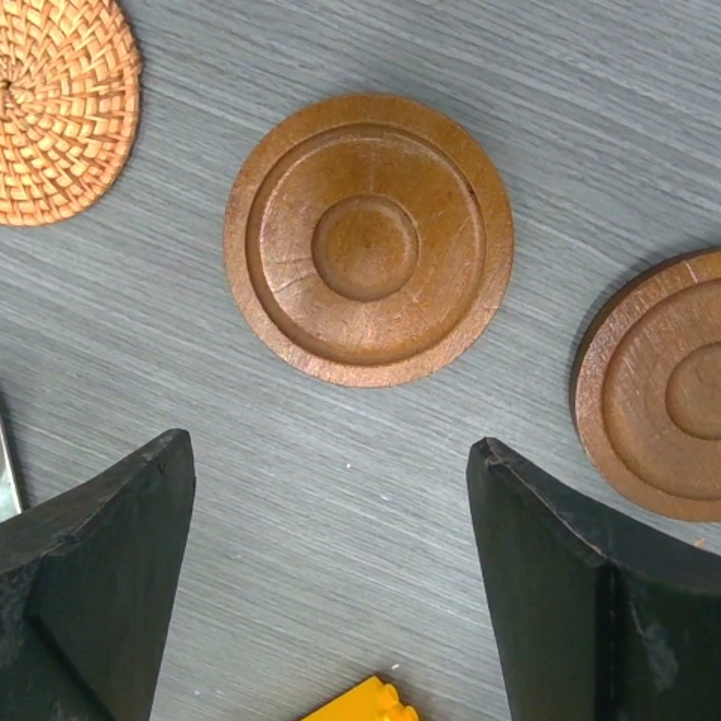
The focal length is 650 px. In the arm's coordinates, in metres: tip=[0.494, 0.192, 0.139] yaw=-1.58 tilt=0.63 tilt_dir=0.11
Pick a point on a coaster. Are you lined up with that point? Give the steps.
Coaster: pixel (370, 218)
Where the gripper would land if it went straight down: (358, 344)
Error right in the picture ~ 0.004 m
Error up in the picture ~ 0.049 m
Picture right, in the arm's axes = (cos(yaw), sin(yaw)) = (cos(-1.58), sin(-1.58)) = (-0.009, -1.000)
Picture up, in the arm's axes = (-sin(yaw), cos(yaw)) = (1.000, -0.009)
Move = error right * picture right + error up * picture up = 0.004 * (-0.009, -1.000) + 0.049 * (1.000, -0.009) = (0.049, -0.004) m
New position = tip + move = (0.494, 0.192) + (0.049, -0.004) = (0.543, 0.188) m
Distance to move = sqrt(0.049**2 + (-0.004)**2) = 0.049 m
Lined up (within 0.02 m)? 0.049 >= 0.02, so no
